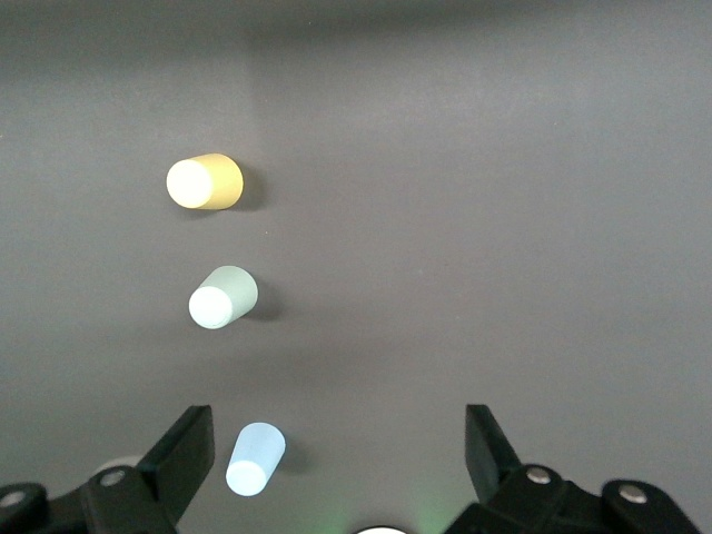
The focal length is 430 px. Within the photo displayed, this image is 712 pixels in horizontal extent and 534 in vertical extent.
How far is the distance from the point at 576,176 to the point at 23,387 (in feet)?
2.900

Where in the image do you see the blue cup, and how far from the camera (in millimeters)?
(255, 458), 601 millimeters

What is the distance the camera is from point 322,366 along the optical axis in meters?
0.649

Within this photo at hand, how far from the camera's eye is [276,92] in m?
0.562

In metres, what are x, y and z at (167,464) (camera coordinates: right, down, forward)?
(-0.053, 0.054, 0.118)

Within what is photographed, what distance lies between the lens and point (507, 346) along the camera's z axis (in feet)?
2.070

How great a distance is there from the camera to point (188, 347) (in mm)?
650

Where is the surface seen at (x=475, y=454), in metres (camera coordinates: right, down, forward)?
(0.037, 0.059, 0.137)

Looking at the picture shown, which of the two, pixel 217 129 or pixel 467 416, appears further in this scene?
pixel 217 129

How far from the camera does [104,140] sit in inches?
22.98

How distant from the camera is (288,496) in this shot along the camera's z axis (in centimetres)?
70.4

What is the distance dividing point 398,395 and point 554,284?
28.0cm

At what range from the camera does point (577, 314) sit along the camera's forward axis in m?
0.616

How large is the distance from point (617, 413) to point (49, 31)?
37.78 inches

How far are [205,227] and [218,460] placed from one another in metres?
0.378

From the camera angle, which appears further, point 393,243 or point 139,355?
point 139,355

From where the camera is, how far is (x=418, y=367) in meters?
0.643

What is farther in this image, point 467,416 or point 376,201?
point 376,201
